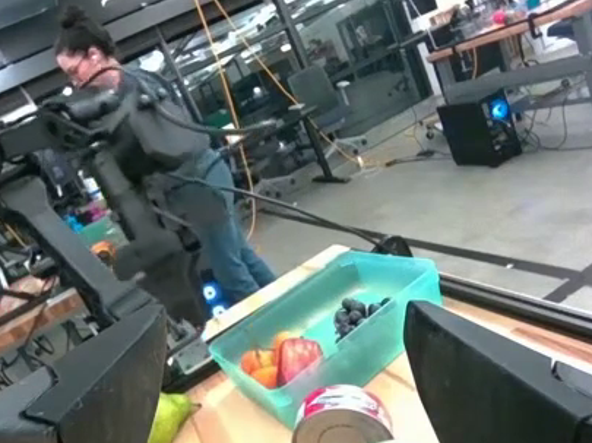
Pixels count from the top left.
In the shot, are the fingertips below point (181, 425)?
no
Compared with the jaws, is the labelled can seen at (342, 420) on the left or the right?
right
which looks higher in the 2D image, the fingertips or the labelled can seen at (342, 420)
the fingertips
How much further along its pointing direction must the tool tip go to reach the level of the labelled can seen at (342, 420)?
8.3 inches
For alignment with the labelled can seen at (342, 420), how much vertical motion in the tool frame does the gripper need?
down by 8.1 inches
